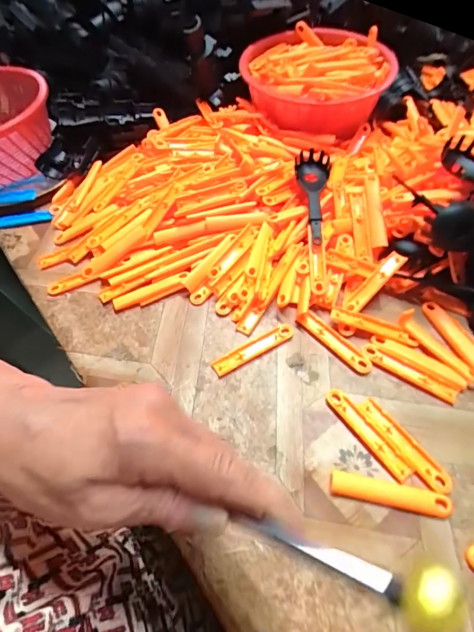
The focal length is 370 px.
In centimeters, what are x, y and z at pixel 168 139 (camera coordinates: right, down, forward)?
(-8.1, -20.8, 44.1)

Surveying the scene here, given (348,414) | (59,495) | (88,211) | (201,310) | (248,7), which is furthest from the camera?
(248,7)

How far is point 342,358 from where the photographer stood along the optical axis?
0.31 metres

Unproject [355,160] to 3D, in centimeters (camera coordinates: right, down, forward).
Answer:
(13.5, -17.8, 42.6)

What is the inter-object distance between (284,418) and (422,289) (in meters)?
0.18

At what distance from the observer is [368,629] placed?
0.21 m

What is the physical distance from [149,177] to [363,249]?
0.24 meters

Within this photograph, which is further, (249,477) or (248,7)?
(248,7)

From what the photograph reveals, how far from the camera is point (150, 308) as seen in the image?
1.157ft

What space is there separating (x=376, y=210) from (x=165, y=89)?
33.6 centimetres

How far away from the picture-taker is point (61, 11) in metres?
0.51

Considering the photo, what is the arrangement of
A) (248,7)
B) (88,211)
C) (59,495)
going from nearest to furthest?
(59,495) → (88,211) → (248,7)

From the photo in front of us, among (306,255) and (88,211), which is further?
(88,211)

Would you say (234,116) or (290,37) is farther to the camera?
(290,37)

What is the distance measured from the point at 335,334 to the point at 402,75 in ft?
1.47

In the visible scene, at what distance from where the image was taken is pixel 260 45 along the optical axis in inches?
19.64

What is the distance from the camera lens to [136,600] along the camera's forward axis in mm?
240

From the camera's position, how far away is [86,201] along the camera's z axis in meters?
0.42

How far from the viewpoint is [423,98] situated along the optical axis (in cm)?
52.7

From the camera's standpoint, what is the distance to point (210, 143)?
427 millimetres

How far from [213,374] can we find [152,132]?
1.054ft

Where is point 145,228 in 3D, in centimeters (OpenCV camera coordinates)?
(-9.6, -9.1, 38.7)

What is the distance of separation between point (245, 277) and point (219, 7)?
0.36m
